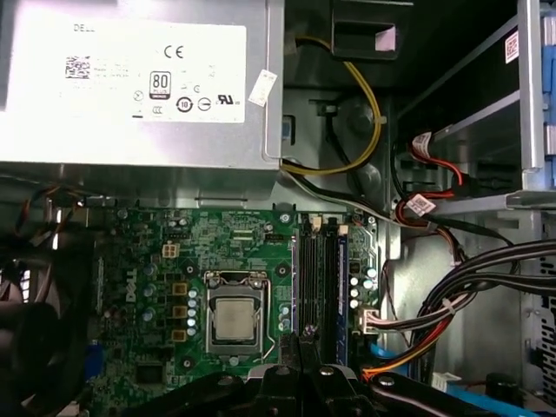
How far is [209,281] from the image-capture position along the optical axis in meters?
0.278

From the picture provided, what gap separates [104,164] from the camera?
5.59 inches

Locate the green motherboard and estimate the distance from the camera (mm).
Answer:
[175,261], 279 mm

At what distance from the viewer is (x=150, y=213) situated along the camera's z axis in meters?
0.280

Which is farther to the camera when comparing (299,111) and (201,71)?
(299,111)

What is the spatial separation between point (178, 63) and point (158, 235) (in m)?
0.167

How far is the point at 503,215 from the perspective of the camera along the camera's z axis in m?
0.252

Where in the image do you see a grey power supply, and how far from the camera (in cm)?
[131,78], 14.3 cm

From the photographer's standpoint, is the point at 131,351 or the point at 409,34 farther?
the point at 131,351

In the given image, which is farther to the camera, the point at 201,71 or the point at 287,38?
the point at 287,38

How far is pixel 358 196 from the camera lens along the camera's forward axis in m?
0.288

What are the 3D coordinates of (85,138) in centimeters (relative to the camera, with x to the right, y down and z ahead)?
(-7.9, -3.1, 14.1)

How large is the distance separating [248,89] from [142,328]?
217mm

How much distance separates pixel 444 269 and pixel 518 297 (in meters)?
0.077

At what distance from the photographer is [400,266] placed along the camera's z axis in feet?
1.002

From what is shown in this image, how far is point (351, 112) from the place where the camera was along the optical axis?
30.5cm

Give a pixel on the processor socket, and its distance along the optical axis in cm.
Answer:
(233, 317), 27.4 cm

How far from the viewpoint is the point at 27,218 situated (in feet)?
0.651

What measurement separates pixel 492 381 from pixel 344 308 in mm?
138

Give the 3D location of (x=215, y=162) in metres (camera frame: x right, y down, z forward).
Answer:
(-0.025, -0.021, 0.143)
